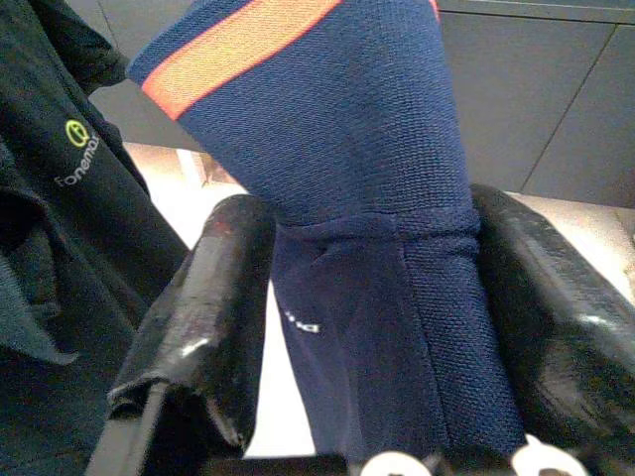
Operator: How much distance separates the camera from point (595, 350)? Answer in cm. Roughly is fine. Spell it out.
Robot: five centimetres
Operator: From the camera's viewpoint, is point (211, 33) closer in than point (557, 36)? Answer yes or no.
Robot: yes
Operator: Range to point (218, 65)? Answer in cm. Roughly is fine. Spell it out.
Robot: nine centimetres
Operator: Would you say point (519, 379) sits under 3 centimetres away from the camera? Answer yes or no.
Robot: no
